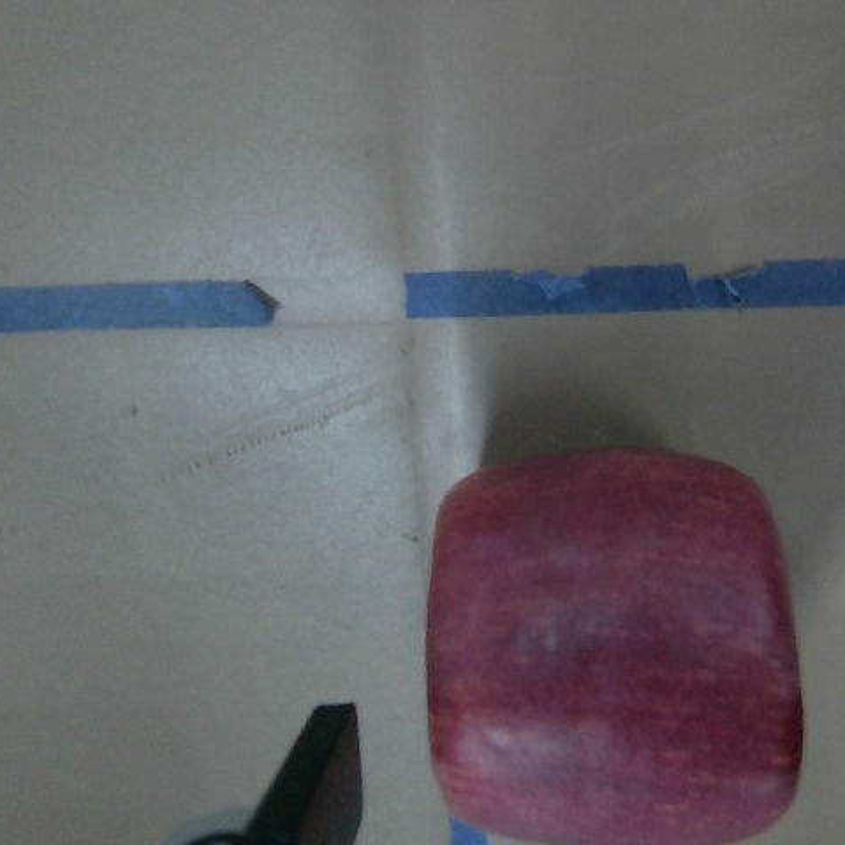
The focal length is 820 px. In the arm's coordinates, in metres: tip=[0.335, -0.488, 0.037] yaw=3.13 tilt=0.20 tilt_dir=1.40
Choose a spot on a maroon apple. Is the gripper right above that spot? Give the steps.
Maroon apple: pixel (615, 682)
Going straight down, the gripper lands at: (602, 717)
Gap right in the picture ≈ 0.001 m
Gap up in the picture ≈ 0.024 m
Picture right, in the arm's axes = (cos(yaw), sin(yaw)) = (cos(3.13), sin(3.13)) = (-1.000, 0.012)
Picture up, in the arm's axes = (-sin(yaw), cos(yaw)) = (-0.012, -1.000)
Move = gap right × picture right + gap up × picture up = 0.001 × (-1.000, 0.012) + 0.024 × (-0.012, -1.000) = (-0.001, -0.024) m
New position = tip + move = (0.335, -0.488) + (-0.001, -0.024) = (0.334, -0.512) m
Distance to move = √((-0.001)² + (-0.024)²) = 0.024 m
Lined up (within 0.02 m)? 0.024 ≥ 0.02, so no
